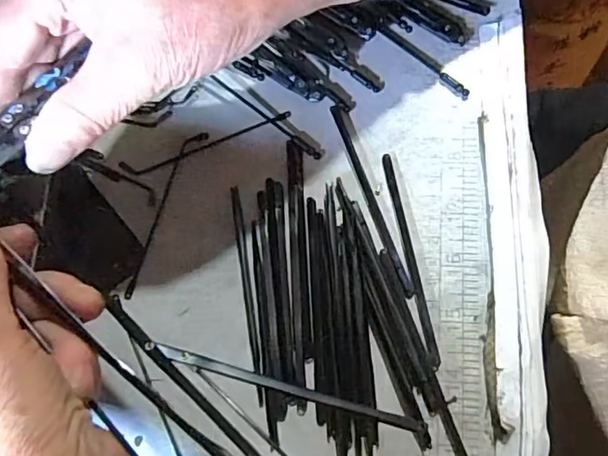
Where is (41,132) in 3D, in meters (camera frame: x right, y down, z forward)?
(-0.095, -0.035, 0.207)

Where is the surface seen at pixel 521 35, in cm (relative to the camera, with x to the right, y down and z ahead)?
(11.1, -9.9, 27.1)

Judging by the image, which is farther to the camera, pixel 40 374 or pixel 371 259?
pixel 371 259

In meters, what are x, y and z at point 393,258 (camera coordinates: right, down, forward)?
(0.041, 0.014, 0.248)

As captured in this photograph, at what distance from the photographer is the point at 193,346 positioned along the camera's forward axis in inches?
9.77

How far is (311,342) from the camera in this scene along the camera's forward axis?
0.790ft

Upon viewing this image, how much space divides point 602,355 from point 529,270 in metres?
0.04

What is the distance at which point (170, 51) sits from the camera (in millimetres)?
191

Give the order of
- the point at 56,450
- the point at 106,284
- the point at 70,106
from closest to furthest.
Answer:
the point at 56,450 < the point at 70,106 < the point at 106,284

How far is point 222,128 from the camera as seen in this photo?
0.28 meters

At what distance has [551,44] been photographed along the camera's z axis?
64.2 centimetres

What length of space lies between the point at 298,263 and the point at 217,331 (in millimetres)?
48

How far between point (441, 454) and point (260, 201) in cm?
13.8

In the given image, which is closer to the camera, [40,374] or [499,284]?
[40,374]

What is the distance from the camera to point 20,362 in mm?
158

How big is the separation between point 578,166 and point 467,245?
16.4cm

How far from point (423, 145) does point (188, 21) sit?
0.414 feet

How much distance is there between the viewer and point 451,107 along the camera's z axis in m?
0.27

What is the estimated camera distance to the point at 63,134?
207 mm

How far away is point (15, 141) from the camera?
0.686 ft

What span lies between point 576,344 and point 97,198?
23.4 cm

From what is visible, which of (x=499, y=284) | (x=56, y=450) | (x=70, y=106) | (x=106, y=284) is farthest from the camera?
(x=106, y=284)

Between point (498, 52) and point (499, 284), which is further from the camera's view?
point (498, 52)
